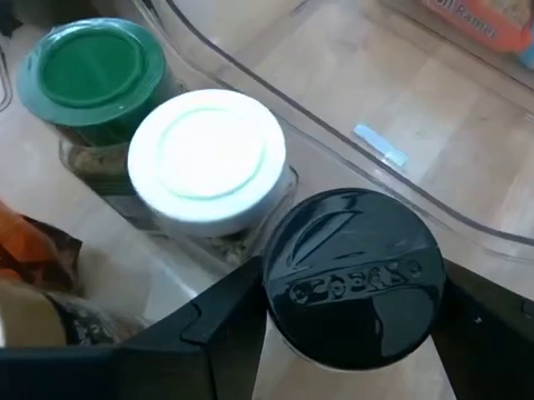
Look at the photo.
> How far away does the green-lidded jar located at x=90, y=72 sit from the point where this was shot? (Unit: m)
0.11 meters.
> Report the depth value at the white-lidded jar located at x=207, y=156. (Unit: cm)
10 centimeters.
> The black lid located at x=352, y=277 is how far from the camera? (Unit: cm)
8 centimeters.
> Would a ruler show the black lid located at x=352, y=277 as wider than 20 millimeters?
Yep.
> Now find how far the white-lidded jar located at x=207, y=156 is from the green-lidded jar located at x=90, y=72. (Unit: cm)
5 centimeters.
